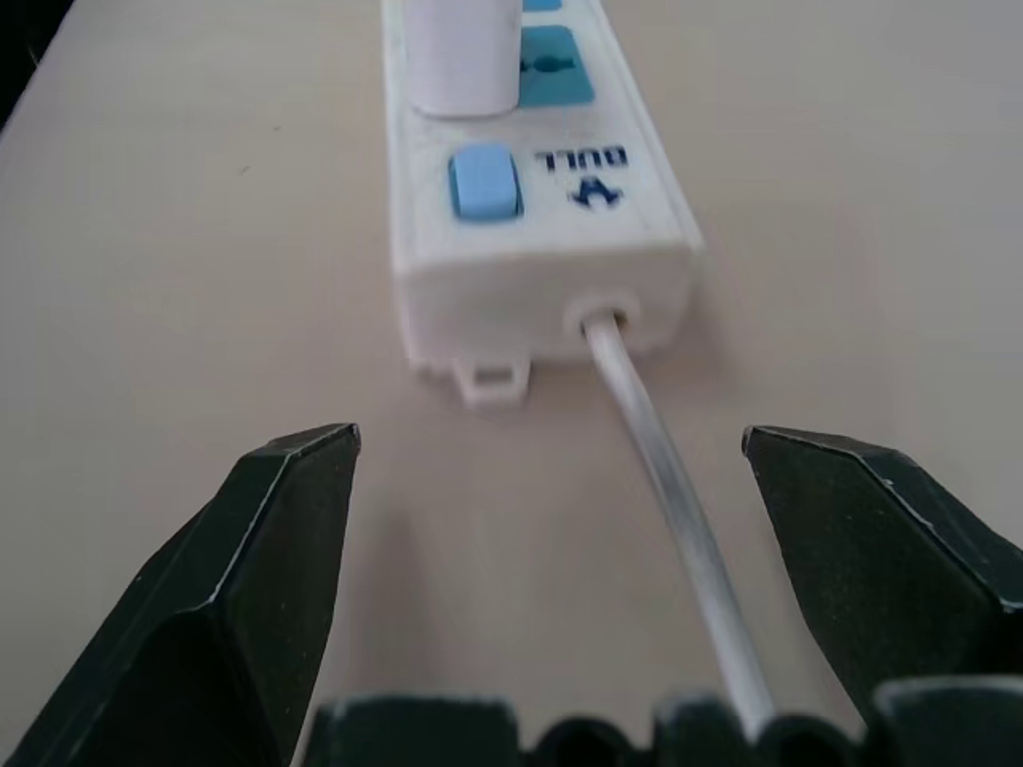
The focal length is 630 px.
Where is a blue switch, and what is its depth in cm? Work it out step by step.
Pixel: (483, 179)
Opposite edges: (451, 189), (517, 178)
Apparent size = √((517 − 451)² + (189 − 178)²) = 67 px
Actual size ≈ 1.3 cm
Depth = focal length × actual size / apparent size = 630 × 1.3 / 67 = 12.2 cm
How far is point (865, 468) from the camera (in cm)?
7.3
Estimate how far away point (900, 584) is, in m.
0.07
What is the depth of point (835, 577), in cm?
7.8
